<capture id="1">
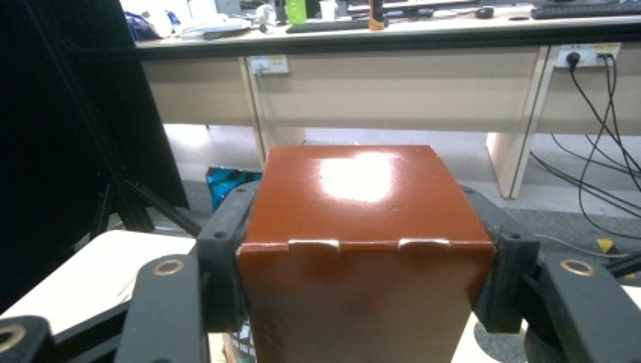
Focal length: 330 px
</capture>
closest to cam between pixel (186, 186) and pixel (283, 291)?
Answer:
pixel (283, 291)
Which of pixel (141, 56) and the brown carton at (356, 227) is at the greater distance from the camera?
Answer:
pixel (141, 56)
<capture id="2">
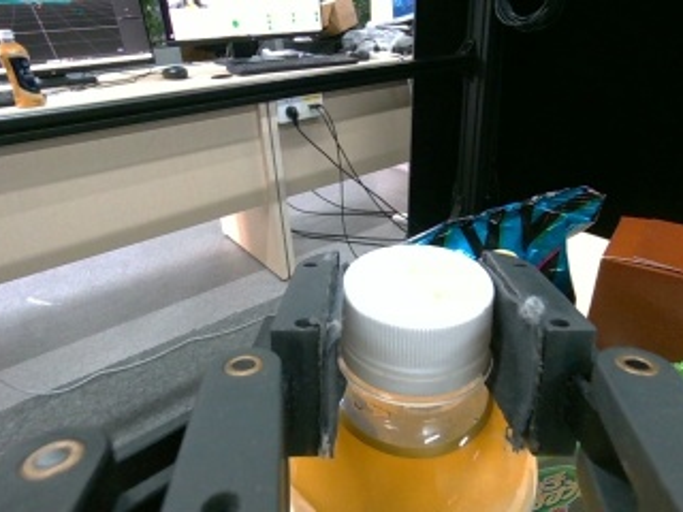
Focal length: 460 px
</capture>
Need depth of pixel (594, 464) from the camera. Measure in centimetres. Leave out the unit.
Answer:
6.5
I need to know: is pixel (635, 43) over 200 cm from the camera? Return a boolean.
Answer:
false
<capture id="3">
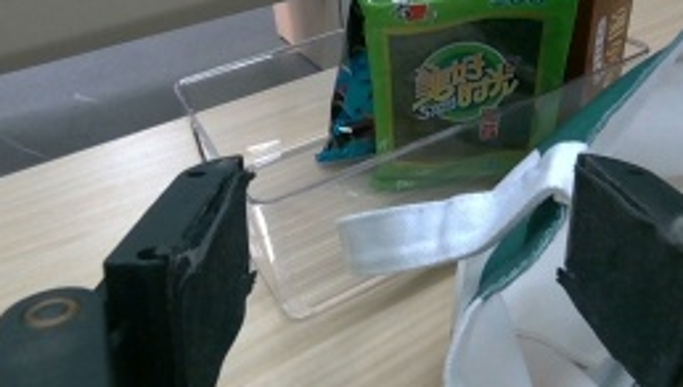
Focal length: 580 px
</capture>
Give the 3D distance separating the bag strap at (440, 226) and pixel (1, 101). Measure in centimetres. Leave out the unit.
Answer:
225.2
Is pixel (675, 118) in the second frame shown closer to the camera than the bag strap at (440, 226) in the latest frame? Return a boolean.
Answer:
false
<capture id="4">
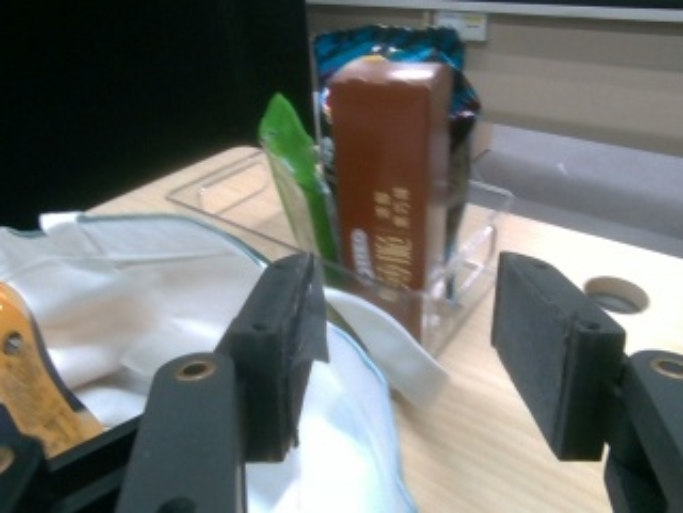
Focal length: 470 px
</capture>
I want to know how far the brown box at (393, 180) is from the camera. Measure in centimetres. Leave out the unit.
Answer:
24.8
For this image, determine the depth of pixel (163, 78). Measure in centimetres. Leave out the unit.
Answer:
136.3
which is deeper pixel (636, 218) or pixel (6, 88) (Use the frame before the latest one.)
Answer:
pixel (6, 88)
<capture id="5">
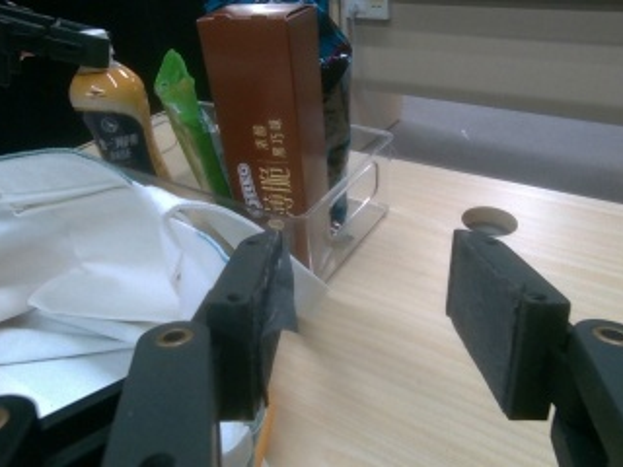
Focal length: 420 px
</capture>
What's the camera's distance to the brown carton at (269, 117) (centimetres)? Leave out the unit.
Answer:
25.1
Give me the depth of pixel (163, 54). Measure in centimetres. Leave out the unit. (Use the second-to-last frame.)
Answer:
134.0
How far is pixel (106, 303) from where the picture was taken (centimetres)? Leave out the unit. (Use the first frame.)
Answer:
38.5
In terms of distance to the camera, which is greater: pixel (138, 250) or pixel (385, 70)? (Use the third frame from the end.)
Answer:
pixel (385, 70)
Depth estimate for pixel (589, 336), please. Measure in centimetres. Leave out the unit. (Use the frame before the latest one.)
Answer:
6.8
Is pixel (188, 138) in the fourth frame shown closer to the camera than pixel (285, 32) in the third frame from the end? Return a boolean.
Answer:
true
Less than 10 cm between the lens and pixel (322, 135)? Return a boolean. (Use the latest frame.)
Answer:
false
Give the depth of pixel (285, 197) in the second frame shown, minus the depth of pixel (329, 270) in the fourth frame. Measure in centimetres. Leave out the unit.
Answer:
135.5
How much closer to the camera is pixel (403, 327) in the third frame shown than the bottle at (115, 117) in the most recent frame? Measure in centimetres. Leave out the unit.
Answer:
5.3
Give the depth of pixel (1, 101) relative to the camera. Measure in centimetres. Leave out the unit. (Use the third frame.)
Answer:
205.6
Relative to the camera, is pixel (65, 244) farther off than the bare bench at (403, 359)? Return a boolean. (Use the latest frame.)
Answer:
true
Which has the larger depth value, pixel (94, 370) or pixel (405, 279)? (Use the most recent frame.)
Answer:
pixel (405, 279)
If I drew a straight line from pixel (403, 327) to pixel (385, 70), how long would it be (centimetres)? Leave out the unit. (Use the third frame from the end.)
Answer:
13.5
